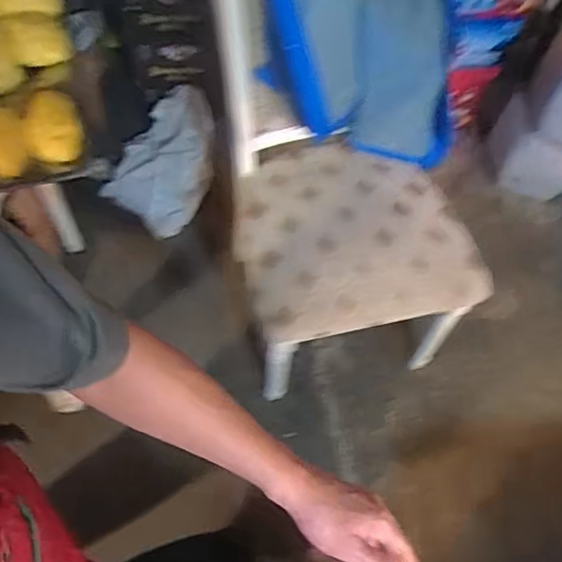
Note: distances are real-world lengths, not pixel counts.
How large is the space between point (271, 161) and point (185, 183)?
0.569 metres

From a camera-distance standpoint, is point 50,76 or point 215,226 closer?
point 50,76

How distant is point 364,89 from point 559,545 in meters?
1.264

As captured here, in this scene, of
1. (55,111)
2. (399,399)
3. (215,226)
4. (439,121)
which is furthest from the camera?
(215,226)

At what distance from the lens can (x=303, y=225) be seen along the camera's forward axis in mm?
1157

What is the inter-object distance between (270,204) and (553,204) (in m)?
1.124

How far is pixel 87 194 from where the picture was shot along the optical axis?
1747mm

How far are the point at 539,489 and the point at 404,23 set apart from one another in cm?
124.5

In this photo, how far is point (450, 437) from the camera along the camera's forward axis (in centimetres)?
149.6

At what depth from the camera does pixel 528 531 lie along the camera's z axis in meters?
1.478

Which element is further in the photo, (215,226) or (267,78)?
(215,226)

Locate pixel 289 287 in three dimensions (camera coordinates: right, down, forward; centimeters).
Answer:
(1.8, 1.3, 111.7)

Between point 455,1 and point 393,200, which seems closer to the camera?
point 393,200

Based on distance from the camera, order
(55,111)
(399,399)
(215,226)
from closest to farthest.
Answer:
1. (55,111)
2. (399,399)
3. (215,226)

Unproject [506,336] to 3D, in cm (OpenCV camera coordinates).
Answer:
(67.2, 16.4, 165.9)

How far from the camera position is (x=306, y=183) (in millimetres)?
1259

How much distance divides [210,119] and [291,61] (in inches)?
31.36

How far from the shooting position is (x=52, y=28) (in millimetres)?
939

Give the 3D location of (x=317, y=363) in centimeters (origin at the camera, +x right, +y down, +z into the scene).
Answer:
(10.4, 23.5, 159.0)

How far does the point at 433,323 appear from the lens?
57.55 inches

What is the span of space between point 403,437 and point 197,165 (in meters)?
1.035

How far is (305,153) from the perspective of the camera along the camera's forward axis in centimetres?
129.3

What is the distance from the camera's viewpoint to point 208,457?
496mm
